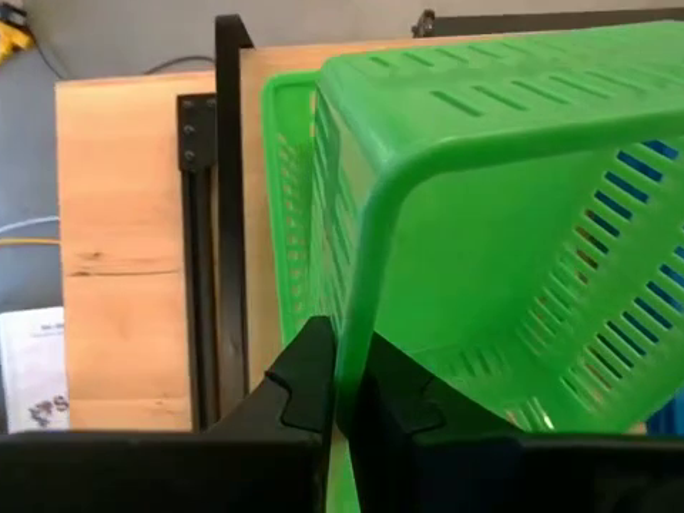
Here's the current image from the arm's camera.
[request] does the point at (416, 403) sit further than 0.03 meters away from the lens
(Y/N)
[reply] Y
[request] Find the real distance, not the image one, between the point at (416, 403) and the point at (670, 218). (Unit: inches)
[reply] 4.8 inches
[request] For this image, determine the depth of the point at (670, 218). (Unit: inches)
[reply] 5.8 inches
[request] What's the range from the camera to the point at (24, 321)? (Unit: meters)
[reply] 1.051 meters
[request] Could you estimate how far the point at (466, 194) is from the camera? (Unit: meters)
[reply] 0.158 meters
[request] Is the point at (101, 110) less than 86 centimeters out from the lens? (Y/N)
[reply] Y
